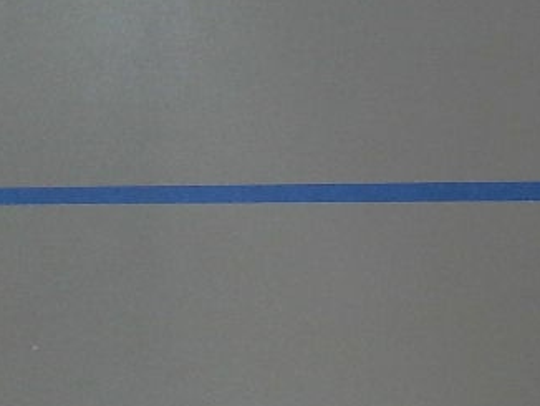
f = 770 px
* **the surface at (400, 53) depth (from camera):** 408 mm
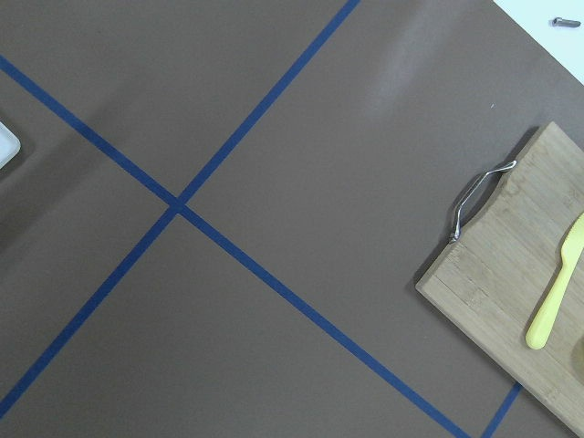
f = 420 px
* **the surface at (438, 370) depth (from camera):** 442 mm
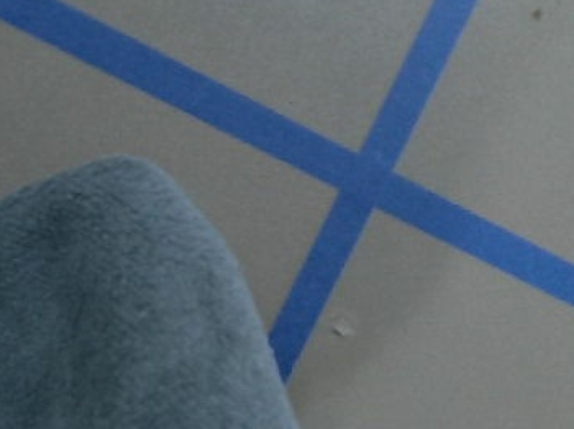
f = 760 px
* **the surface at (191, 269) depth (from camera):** 158 mm
